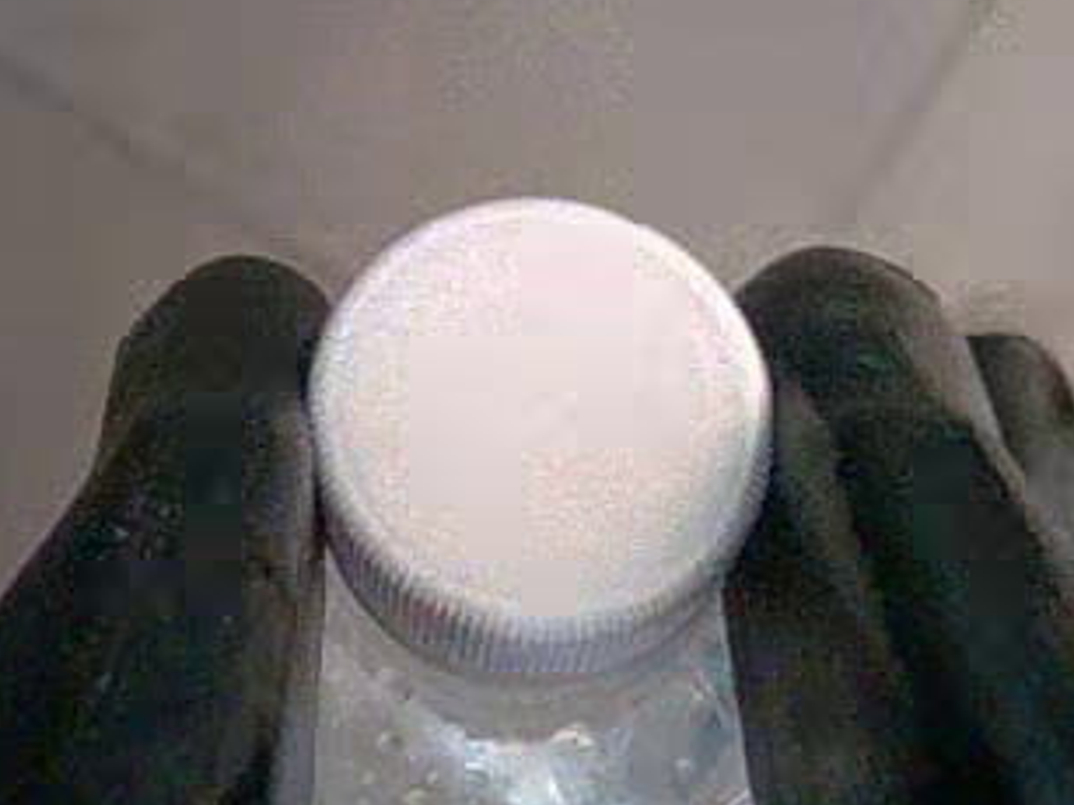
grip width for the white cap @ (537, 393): 26 mm
